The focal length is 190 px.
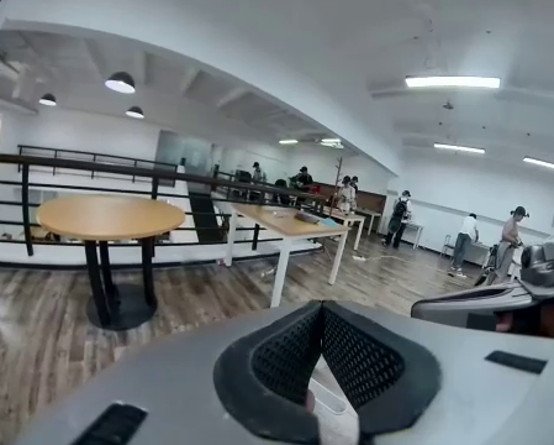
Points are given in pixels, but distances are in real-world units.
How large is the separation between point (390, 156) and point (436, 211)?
2159 mm

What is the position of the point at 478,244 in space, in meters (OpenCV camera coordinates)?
(4.977, 0.670, 3.025)

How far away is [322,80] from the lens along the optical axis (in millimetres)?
2318

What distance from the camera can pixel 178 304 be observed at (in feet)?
4.711

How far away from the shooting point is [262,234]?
2.984m

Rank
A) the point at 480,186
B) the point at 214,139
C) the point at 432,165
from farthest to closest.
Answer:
the point at 214,139 → the point at 432,165 → the point at 480,186

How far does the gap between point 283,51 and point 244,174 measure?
4.081 metres

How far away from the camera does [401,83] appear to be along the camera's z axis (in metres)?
2.307

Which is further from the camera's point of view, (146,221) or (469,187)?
(469,187)

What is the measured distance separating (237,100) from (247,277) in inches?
210.53

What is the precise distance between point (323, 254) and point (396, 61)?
3431mm

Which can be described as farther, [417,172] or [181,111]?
[181,111]

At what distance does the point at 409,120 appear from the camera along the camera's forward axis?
10.999ft

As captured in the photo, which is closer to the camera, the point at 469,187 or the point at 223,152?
the point at 469,187

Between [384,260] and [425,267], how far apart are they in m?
0.976

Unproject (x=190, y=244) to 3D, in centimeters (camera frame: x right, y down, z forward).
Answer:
(-98.5, 24.8, 211.6)

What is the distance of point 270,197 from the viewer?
176.08 inches

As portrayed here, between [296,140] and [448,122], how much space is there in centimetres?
457.2

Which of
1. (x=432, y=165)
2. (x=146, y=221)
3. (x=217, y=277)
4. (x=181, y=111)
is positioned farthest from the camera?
(x=181, y=111)

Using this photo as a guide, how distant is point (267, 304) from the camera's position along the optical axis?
5.441 ft

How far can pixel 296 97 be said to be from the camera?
2177mm

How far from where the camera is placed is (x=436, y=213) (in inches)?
161.93

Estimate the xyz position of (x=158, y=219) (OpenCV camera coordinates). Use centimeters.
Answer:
(-72.9, -1.1, 110.2)
